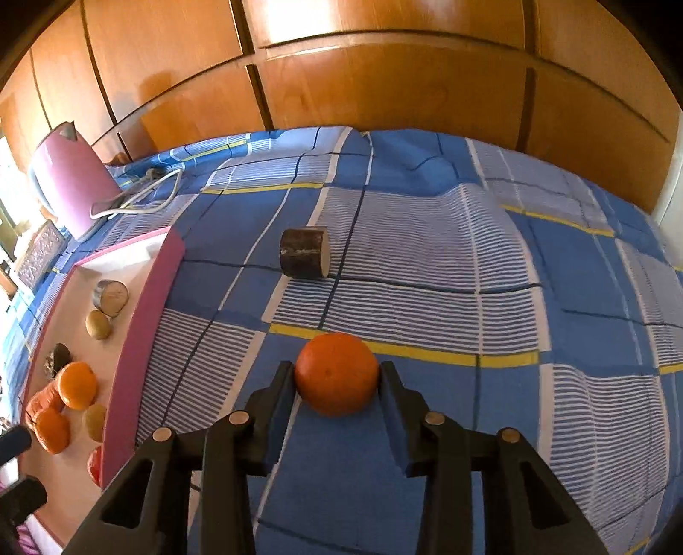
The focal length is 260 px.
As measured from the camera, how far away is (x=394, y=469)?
0.102m

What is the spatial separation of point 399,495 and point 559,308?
0.152 metres

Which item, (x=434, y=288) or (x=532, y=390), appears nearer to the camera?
(x=532, y=390)

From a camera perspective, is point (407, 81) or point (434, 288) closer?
point (434, 288)

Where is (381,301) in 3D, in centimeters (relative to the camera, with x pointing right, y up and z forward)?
(2.8, -0.2, 16.0)

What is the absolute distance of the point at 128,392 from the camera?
120mm

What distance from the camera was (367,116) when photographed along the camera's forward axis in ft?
0.994

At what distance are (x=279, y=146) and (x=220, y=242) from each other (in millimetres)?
198

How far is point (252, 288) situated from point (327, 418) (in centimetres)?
10.6

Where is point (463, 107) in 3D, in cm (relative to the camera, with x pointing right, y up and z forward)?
(17.2, 25.7, 25.3)

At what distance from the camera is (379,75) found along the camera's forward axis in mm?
249

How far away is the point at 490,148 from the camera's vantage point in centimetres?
24.4

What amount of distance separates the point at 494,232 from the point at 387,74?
0.261 m

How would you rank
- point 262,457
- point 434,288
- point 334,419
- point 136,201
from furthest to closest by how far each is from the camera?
point 136,201 → point 434,288 → point 334,419 → point 262,457

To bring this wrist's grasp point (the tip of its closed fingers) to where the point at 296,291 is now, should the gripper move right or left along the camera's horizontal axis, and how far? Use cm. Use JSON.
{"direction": "left", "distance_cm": 2.7}

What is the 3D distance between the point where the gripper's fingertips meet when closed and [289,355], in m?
0.033

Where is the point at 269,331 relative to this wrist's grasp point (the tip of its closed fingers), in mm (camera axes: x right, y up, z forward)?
(-43, 16, 30)

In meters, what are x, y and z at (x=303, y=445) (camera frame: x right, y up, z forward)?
(-0.016, -0.073, 0.115)

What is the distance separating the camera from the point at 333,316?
0.522 ft

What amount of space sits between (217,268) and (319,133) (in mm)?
225

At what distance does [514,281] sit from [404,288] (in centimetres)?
7.5

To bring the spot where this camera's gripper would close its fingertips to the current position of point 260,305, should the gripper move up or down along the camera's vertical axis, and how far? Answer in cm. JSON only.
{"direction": "up", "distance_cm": 3.1}

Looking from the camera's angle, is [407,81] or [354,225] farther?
[407,81]

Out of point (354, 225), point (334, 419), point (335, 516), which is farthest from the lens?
point (354, 225)

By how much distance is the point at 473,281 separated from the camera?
157 millimetres

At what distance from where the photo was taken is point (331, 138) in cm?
27.6

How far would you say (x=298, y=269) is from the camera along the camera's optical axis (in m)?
0.164
